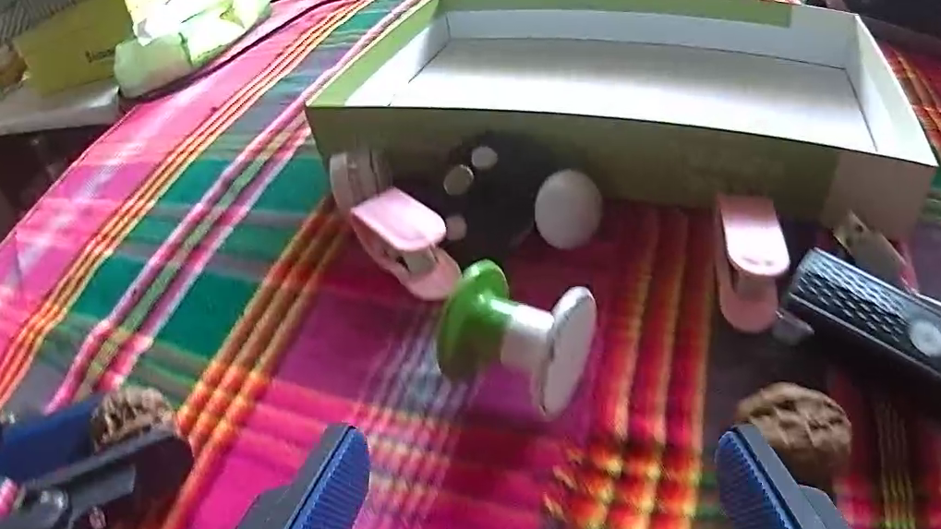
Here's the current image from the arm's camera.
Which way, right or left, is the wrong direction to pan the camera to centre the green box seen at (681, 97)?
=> left
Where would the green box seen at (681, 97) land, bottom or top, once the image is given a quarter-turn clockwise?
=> bottom
